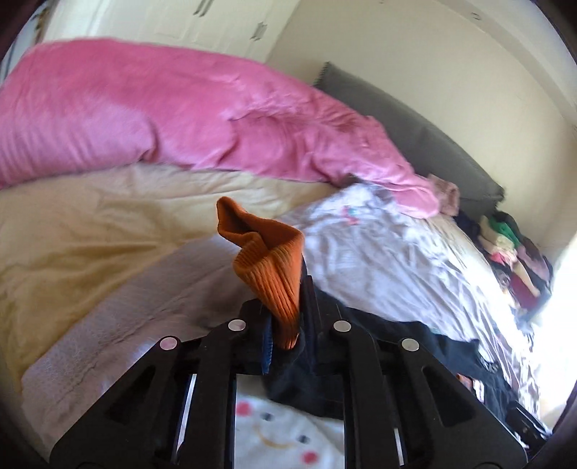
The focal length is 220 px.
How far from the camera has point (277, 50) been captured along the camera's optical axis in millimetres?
1935

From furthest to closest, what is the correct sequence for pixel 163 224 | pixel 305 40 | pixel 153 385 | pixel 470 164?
pixel 305 40, pixel 470 164, pixel 163 224, pixel 153 385

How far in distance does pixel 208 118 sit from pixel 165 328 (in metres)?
0.315

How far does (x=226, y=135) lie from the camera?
0.382 meters

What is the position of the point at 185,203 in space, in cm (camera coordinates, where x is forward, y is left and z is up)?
(27.7, 13.8, 3.7)

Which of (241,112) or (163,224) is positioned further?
(241,112)

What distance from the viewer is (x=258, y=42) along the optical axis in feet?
5.609

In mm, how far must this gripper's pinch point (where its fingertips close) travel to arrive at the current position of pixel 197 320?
84

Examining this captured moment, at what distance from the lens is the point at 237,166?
41.5 centimetres

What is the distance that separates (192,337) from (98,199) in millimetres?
219

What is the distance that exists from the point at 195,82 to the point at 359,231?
41.1 cm

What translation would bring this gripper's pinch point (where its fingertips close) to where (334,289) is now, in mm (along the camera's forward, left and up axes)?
(132, -57, -38)

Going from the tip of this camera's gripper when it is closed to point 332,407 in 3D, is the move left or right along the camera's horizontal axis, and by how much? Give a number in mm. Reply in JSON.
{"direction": "right", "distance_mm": 37}

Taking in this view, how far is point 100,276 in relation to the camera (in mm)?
145

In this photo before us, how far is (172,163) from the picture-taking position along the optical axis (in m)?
0.314

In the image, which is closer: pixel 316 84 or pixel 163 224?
pixel 163 224

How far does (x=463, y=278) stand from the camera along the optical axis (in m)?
0.496

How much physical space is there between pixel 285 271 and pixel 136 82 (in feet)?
1.031

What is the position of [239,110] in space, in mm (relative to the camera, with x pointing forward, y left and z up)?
(459, 113, 281)

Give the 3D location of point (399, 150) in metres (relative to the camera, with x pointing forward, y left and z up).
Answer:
(1.701, -0.983, 0.704)

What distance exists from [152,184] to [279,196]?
23.5 cm

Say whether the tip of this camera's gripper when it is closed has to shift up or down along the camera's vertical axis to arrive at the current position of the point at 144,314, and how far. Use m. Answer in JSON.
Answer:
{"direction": "down", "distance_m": 0.030}

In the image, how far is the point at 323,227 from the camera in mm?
364

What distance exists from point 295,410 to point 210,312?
0.108 m

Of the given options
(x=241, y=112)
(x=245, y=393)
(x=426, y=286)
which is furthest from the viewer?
(x=241, y=112)

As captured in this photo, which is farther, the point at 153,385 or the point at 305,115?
the point at 305,115

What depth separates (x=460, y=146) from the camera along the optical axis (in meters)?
1.592
